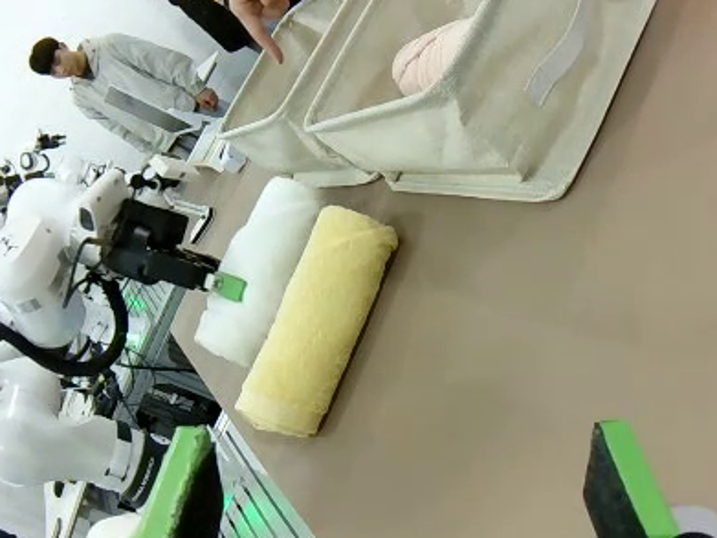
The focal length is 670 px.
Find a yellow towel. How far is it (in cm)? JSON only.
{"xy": [330, 292], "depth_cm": 57.9}
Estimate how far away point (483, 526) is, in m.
0.39
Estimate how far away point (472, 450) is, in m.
0.43
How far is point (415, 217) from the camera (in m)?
0.63
